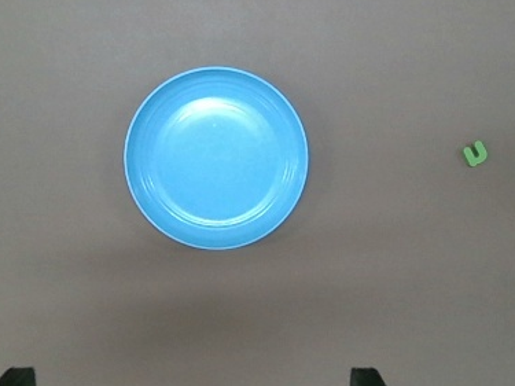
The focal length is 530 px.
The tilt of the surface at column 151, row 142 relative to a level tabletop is 22 deg.
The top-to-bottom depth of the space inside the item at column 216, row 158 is 0.019 metres.
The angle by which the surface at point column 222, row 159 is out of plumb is 90 deg.
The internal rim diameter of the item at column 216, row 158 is 0.185 metres.
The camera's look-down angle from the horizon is 80 deg.
